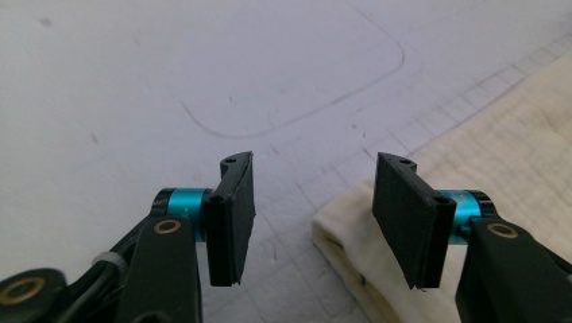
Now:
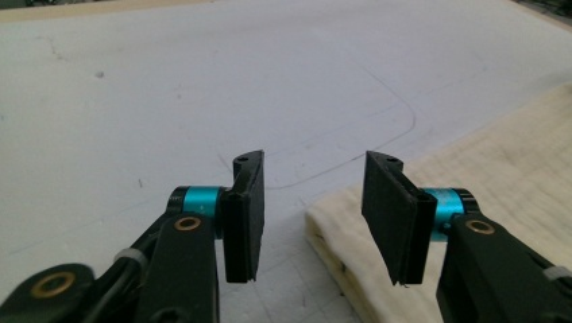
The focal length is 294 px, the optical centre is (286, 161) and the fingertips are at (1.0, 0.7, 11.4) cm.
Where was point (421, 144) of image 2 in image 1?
[411, 83]
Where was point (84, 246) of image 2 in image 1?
[32, 208]
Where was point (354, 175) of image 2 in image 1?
[334, 120]
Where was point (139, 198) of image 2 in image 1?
[93, 154]
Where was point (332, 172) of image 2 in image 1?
[309, 118]
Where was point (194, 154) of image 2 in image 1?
[155, 104]
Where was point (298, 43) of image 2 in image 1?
out of view
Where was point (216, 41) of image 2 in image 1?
out of view
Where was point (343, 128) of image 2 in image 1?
[323, 69]
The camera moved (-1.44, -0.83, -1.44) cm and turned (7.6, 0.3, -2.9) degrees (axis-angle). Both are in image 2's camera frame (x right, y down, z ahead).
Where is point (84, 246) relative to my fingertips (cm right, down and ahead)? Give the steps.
In image 1: (32, 208)
Lens distortion: small
With the camera's turn undone = (32, 208) rotated by (-7.6, -0.3, 2.9) degrees = (19, 236)
Shift in x = 19 - 84 = -65 px
Pixels from centre = 19 - 286 = -267 px
Depth = (focal length × move right - pixels from centre × move ahead) / shift = (294 × (-1.44) - (-267) × (-1.44)) / (-65) = (-423.36 - 384.48) / (-65) = -807.84 / (-65) = 12.4 cm
Right of the camera = (x - centre x) × depth / focal length = (84 - 286) × 12.4 / 294 = -8.5 cm
Down from the camera = (y - centre y) × depth / focal length = (246 - 161) × 12.4 / 294 = 3.6 cm
Offset = (right, down, depth) - fingertips = (-8.5, 3.6, 12.4) - (1.0, 0.7, 11.4) = (-9.5, 2.9, 1.0) cm
Between the fingers? no
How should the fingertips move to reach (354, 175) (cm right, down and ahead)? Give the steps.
In image 1: (334, 120)
Lens distortion: small
With the camera's turn undone = (334, 120) rotated by (-7.6, -0.3, 2.9) degrees = (333, 162)
Shift in x = 333 - 354 = -21 px
Pixels from centre = 333 - 286 = 47 px
Depth = (focal length × move right - pixels from centre × move ahead) / shift = (294 × (-1.44) - 47 × (-1.44)) / (-21) = (-423.36 - (-67.68)) / (-21) = -355.68 / (-21) = 16.9 cm
Right of the camera = (x - centre x) × depth / focal length = (354 - 286) × 16.9 / 294 = 3.9 cm
Down from the camera = (y - centre y) × depth / focal length = (175 - 161) × 16.9 / 294 = 0.8 cm
Offset = (right, down, depth) - fingertips = (3.9, 0.8, 16.9) - (1.0, 0.7, 11.4) = (2.9, 0.1, 5.5) cm
Between the fingers? no
